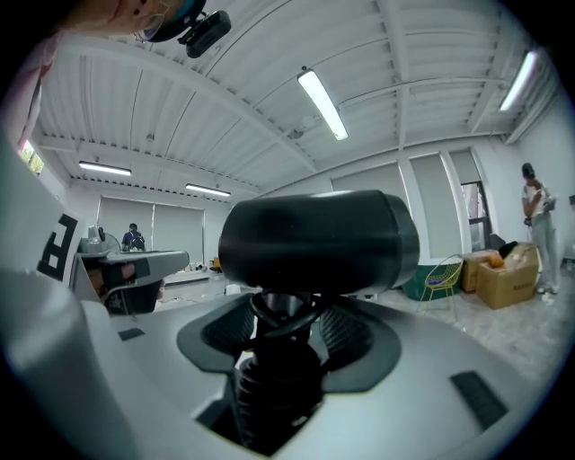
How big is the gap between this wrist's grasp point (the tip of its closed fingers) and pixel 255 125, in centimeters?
203.7

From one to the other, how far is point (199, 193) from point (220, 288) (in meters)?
2.991

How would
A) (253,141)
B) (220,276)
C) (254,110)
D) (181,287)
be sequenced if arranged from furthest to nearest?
(220,276), (181,287), (253,141), (254,110)

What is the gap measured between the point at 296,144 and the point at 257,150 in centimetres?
72.3

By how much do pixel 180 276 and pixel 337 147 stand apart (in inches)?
208.03

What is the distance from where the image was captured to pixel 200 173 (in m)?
2.529

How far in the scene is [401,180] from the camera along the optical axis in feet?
6.886

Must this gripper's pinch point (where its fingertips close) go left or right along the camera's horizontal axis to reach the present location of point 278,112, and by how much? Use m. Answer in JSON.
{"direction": "left", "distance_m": 0.129}

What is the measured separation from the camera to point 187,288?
2.959 m

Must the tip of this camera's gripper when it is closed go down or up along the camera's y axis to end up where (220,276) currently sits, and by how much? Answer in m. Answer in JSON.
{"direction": "down", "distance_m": 1.439}

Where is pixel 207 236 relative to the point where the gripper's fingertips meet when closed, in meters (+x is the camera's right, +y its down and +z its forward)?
(-2.762, 0.254, 4.179)

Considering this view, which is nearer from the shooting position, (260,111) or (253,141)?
(260,111)

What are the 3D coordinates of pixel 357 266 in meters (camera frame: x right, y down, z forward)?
(0.036, 0.020, 0.065)

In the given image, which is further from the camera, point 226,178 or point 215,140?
point 226,178

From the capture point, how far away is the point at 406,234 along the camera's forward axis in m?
0.062

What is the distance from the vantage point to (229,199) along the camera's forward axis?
4.619 meters

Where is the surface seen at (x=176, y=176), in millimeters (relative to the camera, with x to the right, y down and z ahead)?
(-2739, -1263, 2657)

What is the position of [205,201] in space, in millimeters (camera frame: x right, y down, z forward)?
(-2900, -919, 4278)

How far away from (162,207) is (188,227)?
3.425ft

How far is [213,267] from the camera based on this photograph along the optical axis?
395.3cm

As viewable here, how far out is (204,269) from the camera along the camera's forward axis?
4007 mm

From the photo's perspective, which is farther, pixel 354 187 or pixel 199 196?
pixel 199 196

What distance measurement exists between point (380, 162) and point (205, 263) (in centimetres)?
565.1

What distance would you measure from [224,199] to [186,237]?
185.9 centimetres

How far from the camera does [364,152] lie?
7.449 ft

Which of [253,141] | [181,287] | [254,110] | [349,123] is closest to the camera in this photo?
[254,110]

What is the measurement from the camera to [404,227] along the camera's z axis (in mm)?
63
